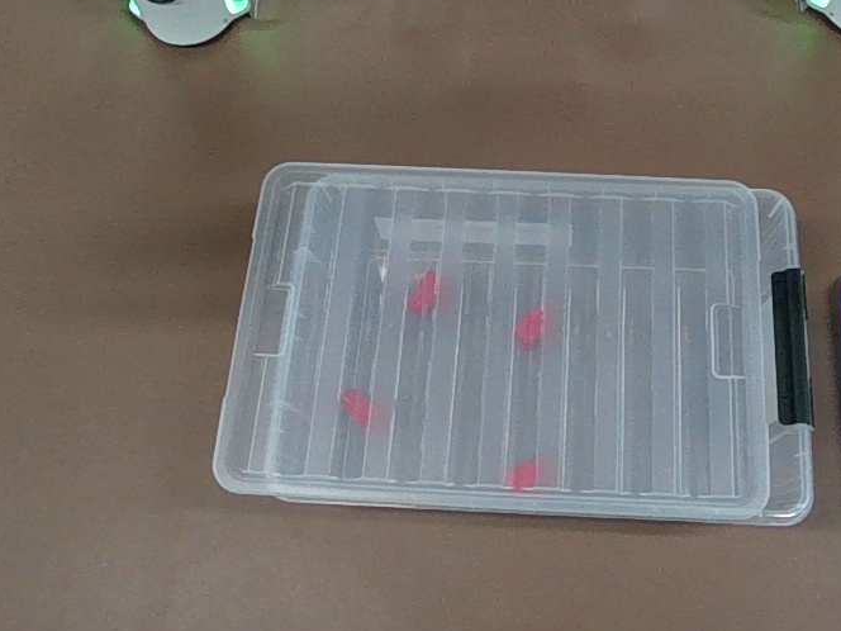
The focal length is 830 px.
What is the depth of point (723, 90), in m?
1.260
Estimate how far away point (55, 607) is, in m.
1.016
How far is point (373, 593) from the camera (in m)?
1.014
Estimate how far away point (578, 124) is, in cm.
123.9
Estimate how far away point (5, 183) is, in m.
1.224
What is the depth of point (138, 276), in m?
1.174
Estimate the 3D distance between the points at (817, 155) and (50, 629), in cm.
118.8
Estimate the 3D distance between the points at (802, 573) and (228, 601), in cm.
69.7
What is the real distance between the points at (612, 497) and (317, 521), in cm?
40.1
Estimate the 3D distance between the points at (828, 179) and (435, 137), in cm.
57.8
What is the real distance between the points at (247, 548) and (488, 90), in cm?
72.0
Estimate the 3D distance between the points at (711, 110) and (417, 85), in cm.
44.6
